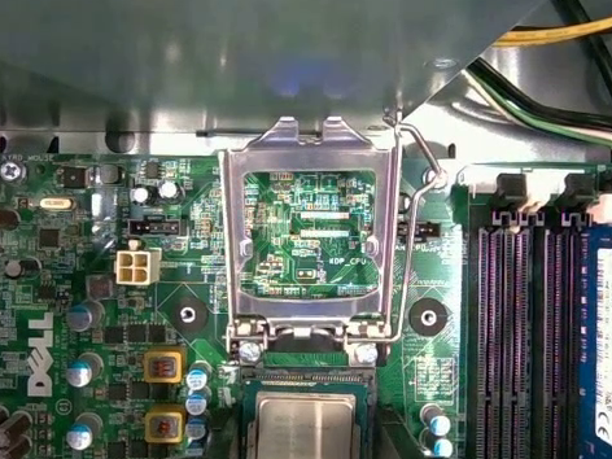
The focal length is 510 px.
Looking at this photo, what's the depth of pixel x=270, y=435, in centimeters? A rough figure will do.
Close to 15cm.
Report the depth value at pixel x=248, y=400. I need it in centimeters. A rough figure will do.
Looks like 15cm.
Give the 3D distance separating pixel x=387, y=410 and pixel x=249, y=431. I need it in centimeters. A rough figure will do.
Straight line: 4cm.
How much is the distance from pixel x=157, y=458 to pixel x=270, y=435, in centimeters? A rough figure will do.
I'd say 4cm.
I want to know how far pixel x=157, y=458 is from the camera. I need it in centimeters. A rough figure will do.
It's roughly 16cm from the lens.
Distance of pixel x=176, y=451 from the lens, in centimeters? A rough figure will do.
I'd estimate 16cm.
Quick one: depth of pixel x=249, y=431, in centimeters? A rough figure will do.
The depth is 15cm.
